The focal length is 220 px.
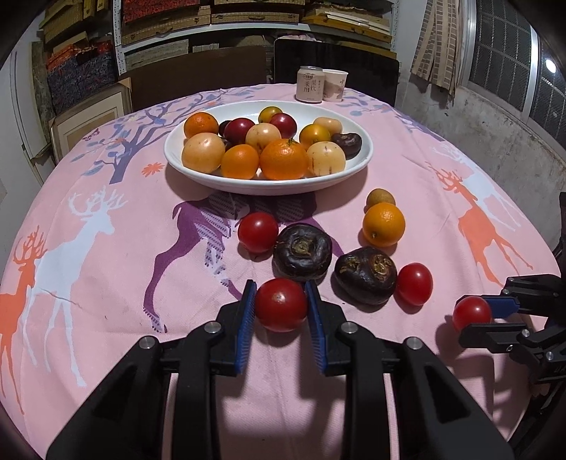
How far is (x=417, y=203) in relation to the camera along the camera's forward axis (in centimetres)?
20.8

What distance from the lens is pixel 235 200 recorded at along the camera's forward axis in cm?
19.9

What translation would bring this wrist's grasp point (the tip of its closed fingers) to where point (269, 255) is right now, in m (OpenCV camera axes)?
(-0.007, -0.018, 0.031)

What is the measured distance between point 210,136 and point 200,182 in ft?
0.161

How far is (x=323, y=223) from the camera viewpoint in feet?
0.607

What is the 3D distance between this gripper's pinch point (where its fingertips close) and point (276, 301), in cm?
2.8

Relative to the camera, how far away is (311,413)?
89 mm

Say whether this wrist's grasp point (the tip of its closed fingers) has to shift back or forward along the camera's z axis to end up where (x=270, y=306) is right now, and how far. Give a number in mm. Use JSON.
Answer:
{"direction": "back", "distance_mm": 27}

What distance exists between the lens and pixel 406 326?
0.406 ft

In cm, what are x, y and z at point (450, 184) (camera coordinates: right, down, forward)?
(25.8, -7.4, 24.8)

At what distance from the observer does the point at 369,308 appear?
5.31 inches

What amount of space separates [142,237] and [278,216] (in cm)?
12.6

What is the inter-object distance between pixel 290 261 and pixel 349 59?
5.059 ft

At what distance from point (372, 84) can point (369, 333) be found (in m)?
1.721

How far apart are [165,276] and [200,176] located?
8.5 centimetres

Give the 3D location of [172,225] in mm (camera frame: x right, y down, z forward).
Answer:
(-96, -7, 179)

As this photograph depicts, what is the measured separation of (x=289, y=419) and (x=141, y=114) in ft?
2.100

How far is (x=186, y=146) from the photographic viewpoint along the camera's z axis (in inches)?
7.06

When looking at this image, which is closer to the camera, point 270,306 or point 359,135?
point 270,306

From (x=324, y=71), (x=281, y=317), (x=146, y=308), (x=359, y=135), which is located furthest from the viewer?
(x=324, y=71)

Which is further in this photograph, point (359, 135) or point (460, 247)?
point (359, 135)

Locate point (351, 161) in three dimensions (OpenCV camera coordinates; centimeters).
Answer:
(8.3, -8.3, 23.1)

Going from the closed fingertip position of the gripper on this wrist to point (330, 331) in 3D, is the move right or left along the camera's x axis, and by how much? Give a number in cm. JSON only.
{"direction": "right", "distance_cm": 2.0}

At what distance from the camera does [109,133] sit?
35.5 centimetres

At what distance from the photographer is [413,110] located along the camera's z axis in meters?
1.265

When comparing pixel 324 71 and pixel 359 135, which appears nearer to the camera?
pixel 359 135

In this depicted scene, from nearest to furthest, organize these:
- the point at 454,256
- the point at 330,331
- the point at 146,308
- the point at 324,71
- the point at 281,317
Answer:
the point at 330,331
the point at 281,317
the point at 146,308
the point at 454,256
the point at 324,71
